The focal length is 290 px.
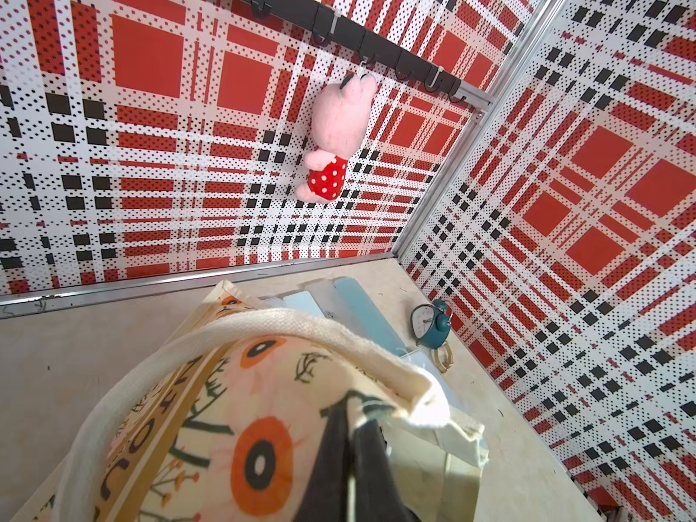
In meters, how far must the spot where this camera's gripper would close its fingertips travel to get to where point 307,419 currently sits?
0.016

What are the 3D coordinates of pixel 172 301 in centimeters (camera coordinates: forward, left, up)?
(51.9, 31.0, -6.6)

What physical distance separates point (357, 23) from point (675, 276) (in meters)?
0.667

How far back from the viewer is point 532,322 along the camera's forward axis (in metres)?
0.703

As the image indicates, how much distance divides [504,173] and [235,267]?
2.207 feet

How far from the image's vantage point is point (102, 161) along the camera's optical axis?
0.395m

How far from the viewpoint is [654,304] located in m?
0.541

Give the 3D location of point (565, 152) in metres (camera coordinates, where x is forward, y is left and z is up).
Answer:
(0.620, -0.462, 0.216)

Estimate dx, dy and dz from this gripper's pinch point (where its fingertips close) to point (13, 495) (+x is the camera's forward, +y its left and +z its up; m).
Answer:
(0.206, 0.341, -0.174)

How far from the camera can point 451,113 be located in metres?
0.685

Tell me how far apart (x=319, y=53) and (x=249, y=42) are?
0.347ft

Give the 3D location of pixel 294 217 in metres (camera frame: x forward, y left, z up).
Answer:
(0.667, 0.122, 0.093)

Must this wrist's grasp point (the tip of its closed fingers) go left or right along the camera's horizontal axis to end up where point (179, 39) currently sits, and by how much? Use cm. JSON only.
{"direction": "left", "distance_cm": 20.0}

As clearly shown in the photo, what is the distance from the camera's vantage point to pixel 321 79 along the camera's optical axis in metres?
0.472

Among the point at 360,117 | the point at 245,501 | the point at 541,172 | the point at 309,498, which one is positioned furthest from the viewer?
the point at 541,172

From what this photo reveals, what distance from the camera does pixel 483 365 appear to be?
0.803 metres

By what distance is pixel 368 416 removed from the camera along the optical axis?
0.284 feet

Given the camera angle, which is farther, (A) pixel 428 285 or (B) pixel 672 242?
(A) pixel 428 285

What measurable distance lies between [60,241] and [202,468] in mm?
511

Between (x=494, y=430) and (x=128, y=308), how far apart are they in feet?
2.360

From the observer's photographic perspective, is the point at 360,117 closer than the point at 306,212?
Yes

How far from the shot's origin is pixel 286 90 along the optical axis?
0.454 metres

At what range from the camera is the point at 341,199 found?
27.62 inches

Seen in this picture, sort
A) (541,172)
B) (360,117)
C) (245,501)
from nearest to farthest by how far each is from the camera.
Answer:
(245,501) < (360,117) < (541,172)

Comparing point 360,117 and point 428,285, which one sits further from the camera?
point 428,285

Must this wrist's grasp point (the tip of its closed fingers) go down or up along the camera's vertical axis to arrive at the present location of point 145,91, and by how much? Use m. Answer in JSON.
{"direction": "up", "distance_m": 0.248}

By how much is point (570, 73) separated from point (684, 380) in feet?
1.921
